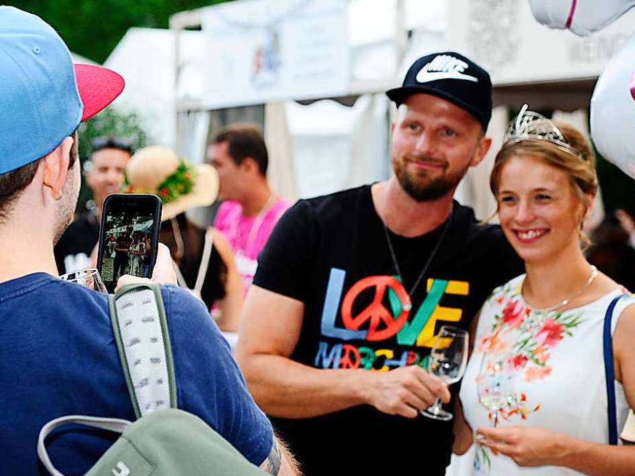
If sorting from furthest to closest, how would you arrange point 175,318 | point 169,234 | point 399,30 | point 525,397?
point 399,30 → point 169,234 → point 525,397 → point 175,318

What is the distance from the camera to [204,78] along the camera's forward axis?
790 cm

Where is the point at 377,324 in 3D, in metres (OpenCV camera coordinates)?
(0.18, 0.26, 2.53)

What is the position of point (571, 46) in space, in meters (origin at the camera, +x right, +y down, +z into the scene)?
(1.42, -1.07, 4.77)

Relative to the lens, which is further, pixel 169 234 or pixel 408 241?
pixel 169 234

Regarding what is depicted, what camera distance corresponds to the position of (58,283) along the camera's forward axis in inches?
45.0

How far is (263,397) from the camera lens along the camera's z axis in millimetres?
2557

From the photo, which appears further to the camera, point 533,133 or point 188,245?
point 188,245

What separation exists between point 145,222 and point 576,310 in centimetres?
140

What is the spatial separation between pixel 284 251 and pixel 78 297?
4.77 ft

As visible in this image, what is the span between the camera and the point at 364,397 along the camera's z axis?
92.8 inches

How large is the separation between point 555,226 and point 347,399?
2.51 ft

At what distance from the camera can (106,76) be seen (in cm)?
138

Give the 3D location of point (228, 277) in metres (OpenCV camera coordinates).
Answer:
(-0.45, 0.20, 4.29)

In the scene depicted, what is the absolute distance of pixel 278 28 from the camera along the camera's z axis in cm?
696

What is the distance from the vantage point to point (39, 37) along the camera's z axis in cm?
119

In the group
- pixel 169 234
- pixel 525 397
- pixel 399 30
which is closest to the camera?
pixel 525 397

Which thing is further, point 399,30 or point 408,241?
point 399,30

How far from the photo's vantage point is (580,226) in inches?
99.5

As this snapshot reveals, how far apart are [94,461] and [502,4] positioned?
4.56 metres

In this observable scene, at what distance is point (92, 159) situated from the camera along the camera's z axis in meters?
5.39

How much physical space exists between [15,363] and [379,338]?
1.56 metres

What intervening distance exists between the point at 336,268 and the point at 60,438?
154 centimetres
